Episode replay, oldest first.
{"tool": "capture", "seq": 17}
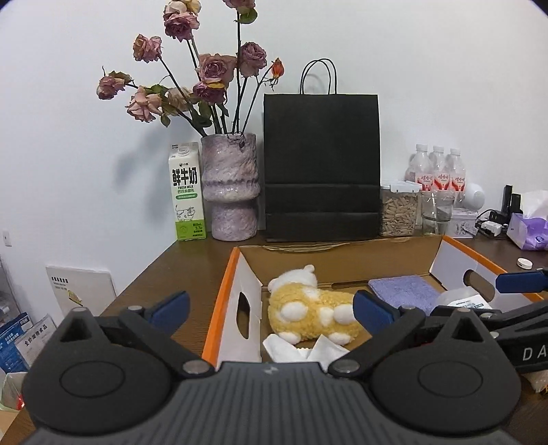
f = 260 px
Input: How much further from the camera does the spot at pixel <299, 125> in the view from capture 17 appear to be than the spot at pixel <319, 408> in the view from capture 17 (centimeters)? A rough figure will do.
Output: 46 cm
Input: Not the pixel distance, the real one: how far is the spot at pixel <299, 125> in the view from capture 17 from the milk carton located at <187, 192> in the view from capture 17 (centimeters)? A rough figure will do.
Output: 29 cm
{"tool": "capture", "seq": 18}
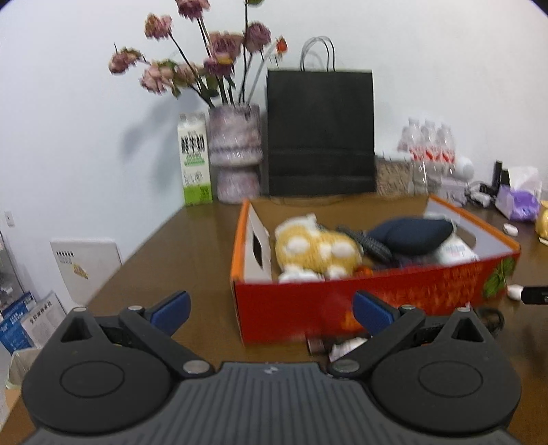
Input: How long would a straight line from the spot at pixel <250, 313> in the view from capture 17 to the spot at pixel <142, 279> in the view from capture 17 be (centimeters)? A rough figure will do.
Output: 25 cm
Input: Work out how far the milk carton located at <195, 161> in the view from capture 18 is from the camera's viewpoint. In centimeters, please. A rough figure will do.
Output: 61 cm
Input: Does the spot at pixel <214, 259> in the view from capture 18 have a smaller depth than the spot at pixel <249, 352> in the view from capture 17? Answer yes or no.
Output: no
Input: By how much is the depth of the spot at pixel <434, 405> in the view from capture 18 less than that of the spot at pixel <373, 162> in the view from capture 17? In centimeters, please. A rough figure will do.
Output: 47 cm
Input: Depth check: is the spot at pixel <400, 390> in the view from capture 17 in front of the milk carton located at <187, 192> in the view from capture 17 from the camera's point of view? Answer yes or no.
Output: yes
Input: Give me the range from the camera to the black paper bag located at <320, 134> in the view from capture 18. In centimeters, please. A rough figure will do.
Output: 56 cm
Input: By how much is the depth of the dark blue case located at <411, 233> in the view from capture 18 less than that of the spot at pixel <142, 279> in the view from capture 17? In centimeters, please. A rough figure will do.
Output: 14 cm
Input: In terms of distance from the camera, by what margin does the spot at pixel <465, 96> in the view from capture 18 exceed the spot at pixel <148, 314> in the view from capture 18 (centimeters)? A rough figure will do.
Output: 47 cm
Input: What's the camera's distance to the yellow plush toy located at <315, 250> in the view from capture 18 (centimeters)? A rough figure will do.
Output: 29 cm
